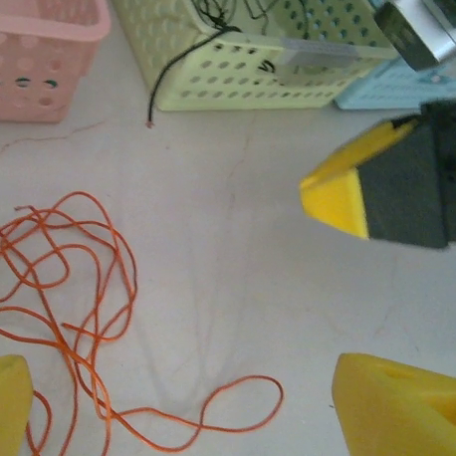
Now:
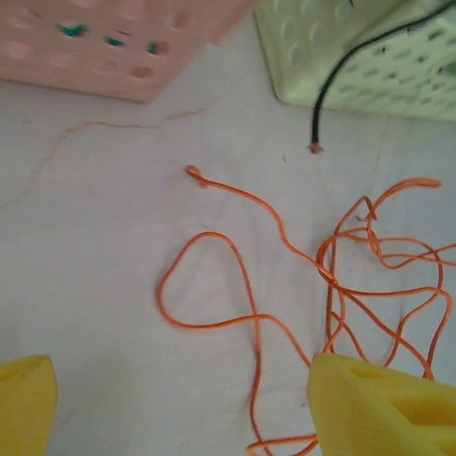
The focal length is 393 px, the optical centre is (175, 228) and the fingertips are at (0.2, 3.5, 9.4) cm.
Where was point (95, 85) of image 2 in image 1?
[18, 115]
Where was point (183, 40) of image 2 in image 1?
[63, 77]
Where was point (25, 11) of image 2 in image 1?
out of view
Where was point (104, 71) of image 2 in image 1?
[21, 104]
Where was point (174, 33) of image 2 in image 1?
[55, 73]
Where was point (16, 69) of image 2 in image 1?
out of view
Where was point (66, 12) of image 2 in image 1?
out of view
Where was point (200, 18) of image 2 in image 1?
[66, 62]
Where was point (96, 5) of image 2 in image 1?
[2, 65]
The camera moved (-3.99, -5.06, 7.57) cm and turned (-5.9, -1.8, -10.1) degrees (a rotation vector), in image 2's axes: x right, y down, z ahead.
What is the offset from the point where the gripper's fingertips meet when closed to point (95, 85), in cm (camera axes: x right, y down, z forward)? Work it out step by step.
Same point in image 1: (18, 115)
Lens distortion: small
Without the rotation = (18, 115) rotated by (5.9, 1.8, 10.1) degrees = (53, 46)
Shift in x = 53 - 95 = -42 px
Pixels from centre = 53 - 175 = -122 px
Depth = (focal length * move right - pixels from centre * move ahead) / shift = (393 * (-3.99) - (-122) * 7.57) / (-42) = (-1568.07 - (-923.54)) / (-42) = -644.53 / (-42) = 15.3 cm
Right of the camera = (x - centre x) * depth / focal length = (95 - 175) * 15.3 / 393 = -3.1 cm
Down from the camera = (y - centre y) * depth / focal length = (85 - 228) * 15.3 / 393 = -5.6 cm
From the fingertips = (right, down, depth) - fingertips = (-3.1, -5.6, 15.3) - (0.2, 3.5, 9.4) = (-3.3, -9.1, 5.9) cm
Between the fingers? no
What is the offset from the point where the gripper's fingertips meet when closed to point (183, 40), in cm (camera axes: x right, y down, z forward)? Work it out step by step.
Same point in image 1: (63, 77)
Lens distortion: small
Without the rotation = (63, 77) rotated by (5.9, 1.8, 10.1) degrees = (104, 13)
Shift in x = 104 - 183 = -79 px
Pixels from centre = 104 - 175 = -71 px
Depth = (focal length * move right - pixels from centre * move ahead) / shift = (393 * (-3.99) - (-71) * 7.57) / (-79) = (-1568.07 - (-537.47)) / (-79) = -1030.6 / (-79) = 13.0 cm
Right of the camera = (x - centre x) * depth / focal length = (183 - 175) * 13.0 / 393 = 0.3 cm
Down from the camera = (y - centre y) * depth / focal length = (40 - 228) * 13.0 / 393 = -6.2 cm
From the fingertips = (right, down, depth) - fingertips = (0.3, -6.2, 13.0) - (0.2, 3.5, 9.4) = (0.1, -9.7, 3.6) cm
Between the fingers? no
